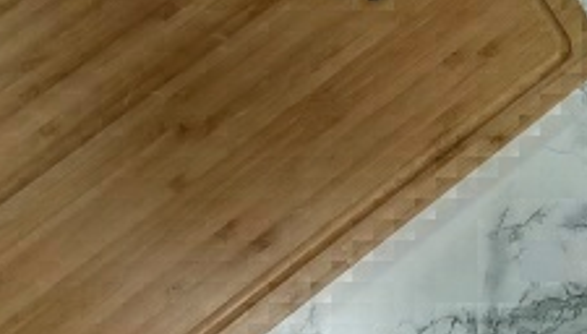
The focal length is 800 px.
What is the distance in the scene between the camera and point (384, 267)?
430 millimetres

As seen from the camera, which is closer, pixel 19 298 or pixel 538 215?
pixel 19 298

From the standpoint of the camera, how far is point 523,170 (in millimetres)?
446

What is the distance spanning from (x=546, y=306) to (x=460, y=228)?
57 mm

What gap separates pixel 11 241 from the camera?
1.337ft

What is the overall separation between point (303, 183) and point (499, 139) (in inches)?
4.23

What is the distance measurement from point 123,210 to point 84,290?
0.149ft

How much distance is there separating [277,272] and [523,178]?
141 millimetres

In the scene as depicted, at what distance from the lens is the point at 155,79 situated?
426mm

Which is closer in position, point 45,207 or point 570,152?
point 45,207

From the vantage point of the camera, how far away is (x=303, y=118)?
42.8 centimetres

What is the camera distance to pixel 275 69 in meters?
0.432

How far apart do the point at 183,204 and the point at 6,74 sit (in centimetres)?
12.1

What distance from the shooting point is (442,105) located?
43.6 centimetres

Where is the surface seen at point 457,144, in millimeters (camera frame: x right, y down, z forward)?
(86, -12, 437)

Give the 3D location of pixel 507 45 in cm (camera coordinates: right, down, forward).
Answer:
(11.4, -6.5, 44.4)

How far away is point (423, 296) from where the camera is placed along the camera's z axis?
16.93 inches

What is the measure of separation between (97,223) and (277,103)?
4.48 inches

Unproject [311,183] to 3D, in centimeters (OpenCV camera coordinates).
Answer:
(0.9, 0.9, 42.3)

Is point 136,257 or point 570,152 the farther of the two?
point 570,152

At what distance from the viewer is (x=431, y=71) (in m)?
0.438
